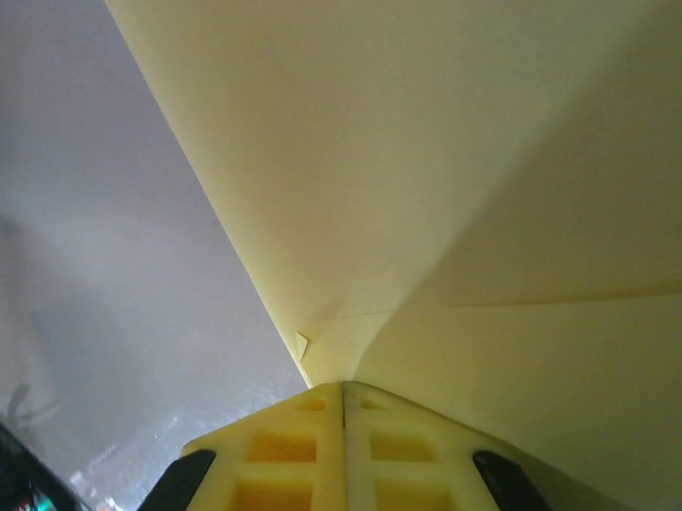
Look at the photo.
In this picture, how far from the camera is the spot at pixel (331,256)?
0.082 m.

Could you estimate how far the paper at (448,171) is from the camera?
0.063 m.

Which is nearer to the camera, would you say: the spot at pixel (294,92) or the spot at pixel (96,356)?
The spot at pixel (294,92).

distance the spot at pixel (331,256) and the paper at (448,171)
0.029 m.

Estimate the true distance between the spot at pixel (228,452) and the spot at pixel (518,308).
0.050 m.

